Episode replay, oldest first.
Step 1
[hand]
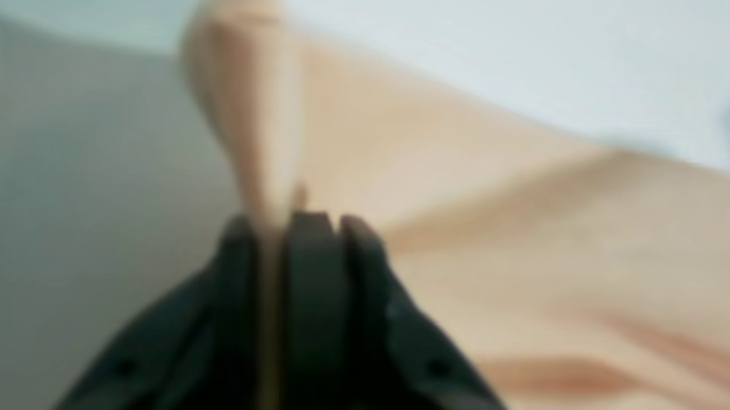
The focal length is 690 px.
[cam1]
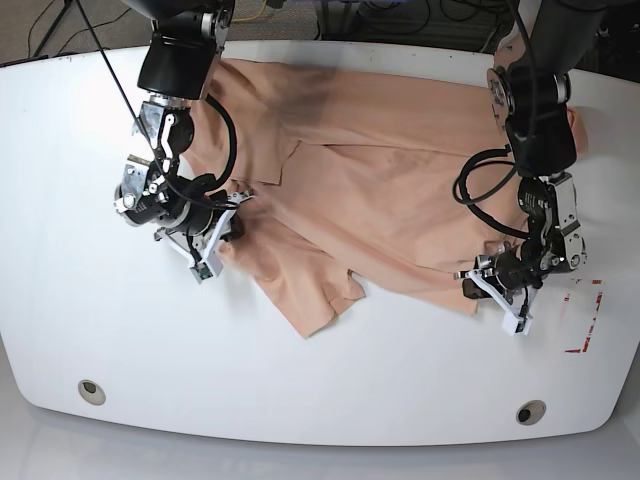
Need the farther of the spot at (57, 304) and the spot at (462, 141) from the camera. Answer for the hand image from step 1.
The spot at (462, 141)
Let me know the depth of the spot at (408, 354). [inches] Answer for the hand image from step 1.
3.5 inches
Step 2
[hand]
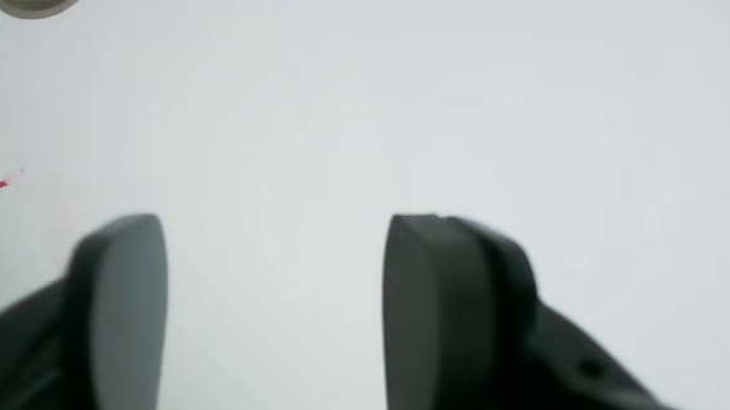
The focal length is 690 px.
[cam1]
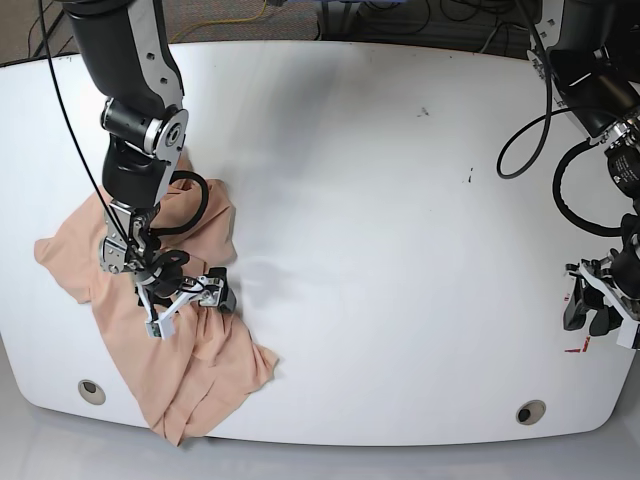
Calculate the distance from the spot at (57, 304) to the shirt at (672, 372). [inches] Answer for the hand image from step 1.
5.9 inches
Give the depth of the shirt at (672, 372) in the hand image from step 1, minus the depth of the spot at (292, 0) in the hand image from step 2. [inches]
-10.4 inches
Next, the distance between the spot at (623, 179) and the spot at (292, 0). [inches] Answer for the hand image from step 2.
8.7 inches
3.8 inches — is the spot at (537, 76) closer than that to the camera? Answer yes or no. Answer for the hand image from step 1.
No
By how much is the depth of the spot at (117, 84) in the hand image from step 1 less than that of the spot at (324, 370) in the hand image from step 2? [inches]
7.5 inches
